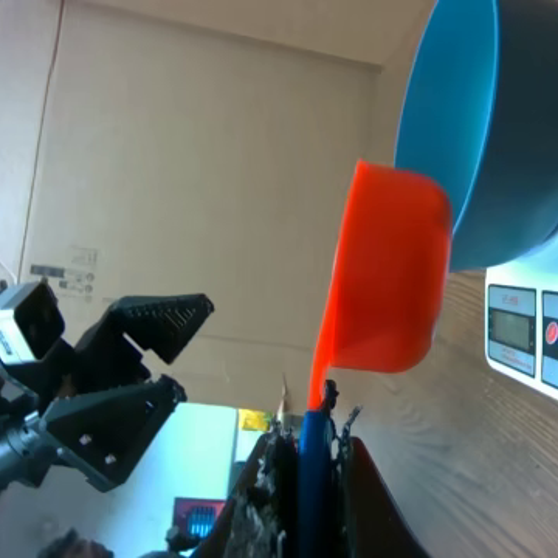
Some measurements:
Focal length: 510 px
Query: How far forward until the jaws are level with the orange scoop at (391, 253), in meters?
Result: 0.047 meters
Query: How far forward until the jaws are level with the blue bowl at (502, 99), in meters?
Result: 0.146 meters
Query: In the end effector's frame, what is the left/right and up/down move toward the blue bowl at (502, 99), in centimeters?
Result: right by 7.1 centimeters / up by 5.1 centimeters
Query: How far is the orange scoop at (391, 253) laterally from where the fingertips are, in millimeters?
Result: right by 16 millimeters
